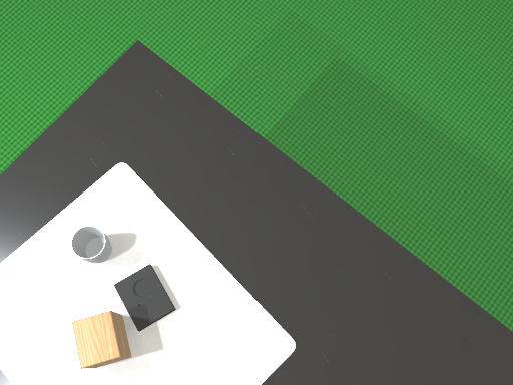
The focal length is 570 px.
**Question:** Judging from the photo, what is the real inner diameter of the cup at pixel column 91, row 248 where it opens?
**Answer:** 53 mm

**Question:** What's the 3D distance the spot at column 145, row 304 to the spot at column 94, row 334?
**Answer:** 111 mm

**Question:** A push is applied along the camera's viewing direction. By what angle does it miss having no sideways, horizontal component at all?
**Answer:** 17 degrees

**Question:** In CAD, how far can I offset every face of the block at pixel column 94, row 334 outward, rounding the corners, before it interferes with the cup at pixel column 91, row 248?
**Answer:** 94 mm

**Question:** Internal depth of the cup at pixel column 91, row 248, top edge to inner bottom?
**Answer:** 68 mm

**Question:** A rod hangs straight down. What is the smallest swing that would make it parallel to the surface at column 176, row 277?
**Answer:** 90 degrees

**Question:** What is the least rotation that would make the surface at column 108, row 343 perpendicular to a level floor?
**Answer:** 90 degrees

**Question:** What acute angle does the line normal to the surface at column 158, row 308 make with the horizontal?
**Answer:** 90 degrees

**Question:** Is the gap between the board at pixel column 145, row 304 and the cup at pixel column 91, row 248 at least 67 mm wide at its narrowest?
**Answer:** no

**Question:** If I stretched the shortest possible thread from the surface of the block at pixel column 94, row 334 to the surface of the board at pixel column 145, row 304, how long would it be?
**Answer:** 12 mm

